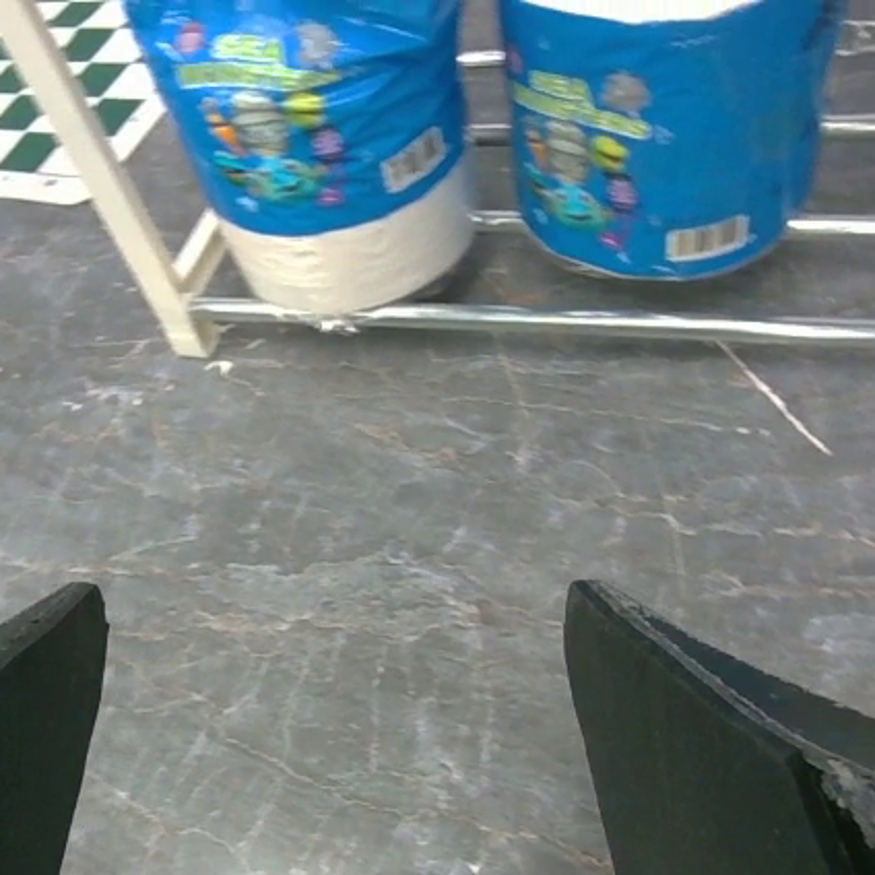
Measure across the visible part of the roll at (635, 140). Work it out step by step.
Physical size: about 9.9 cm
Opposite edges: (512, 140), (820, 140)
Size in the image = 820 - 512 = 308 px
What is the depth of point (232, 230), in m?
0.33
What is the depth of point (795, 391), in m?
0.32
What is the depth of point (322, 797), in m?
0.28
